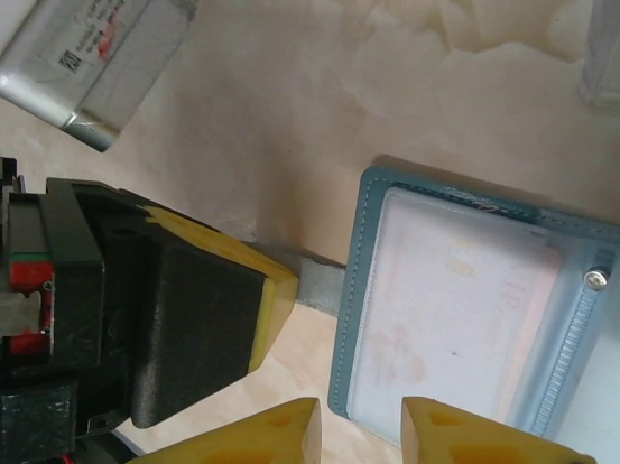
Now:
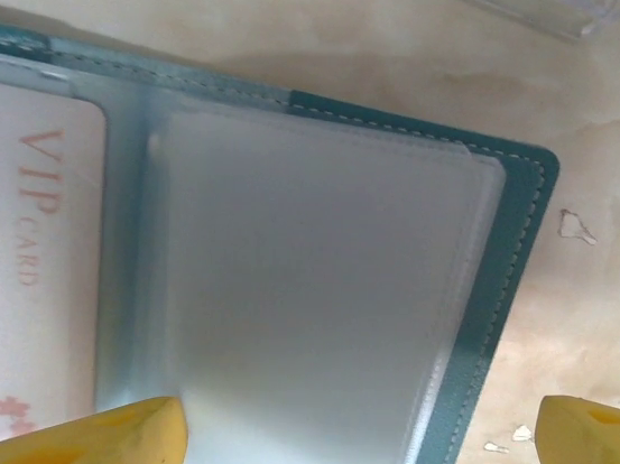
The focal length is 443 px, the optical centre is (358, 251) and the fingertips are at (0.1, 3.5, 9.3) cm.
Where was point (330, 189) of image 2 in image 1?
out of view
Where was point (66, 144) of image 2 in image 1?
[535, 271]
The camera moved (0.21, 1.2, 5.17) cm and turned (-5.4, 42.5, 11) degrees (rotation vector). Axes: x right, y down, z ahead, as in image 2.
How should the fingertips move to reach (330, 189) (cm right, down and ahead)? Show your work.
Same point in image 1: out of view, so can't triangulate
Depth ≈ 8.7 cm
Right of the camera = (x − centre x) × depth / focal length = (330 − 358) × 8.7 / 443 = -0.5 cm
Down from the camera = (y − centre y) × depth / focal length = (189 − 251) × 8.7 / 443 = -1.2 cm
From the fingertips = (right, down, depth) − fingertips = (-0.5, -1.2, 8.7) − (0.1, 3.5, 9.3) = (-0.6, -4.7, -0.6) cm
Between the fingers? no
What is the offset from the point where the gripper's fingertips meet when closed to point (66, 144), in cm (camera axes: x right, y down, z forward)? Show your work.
Same point in image 1: (535, 271)
Lens distortion: small
Corrected for the turn = (535, 271) rotated by (5.4, -42.5, -11) degrees = (189, 226)
Parallax in x = 189 − 66 = 123 px
Pixels from centre = 189 − 358 = -169 px
Depth = (focal length × move right − pixels from centre × move ahead) / parallax = (443 × 0.21 − (-169) × 5.17) / 123 = (93.03 − (-873.73)) / 123 = 966.76 / 123 = 7.9 cm
Right of the camera = (x − centre x) × depth / focal length = (66 − 358) × 7.9 / 443 = -5.2 cm
Down from the camera = (y − centre y) × depth / focal length = (144 − 251) × 7.9 / 443 = -1.9 cm
From the fingertips = (right, down, depth) − fingertips = (-5.2, -1.9, 7.9) − (0.1, 3.5, 9.3) = (-5.3, -5.4, -1.4) cm
Between the fingers? no
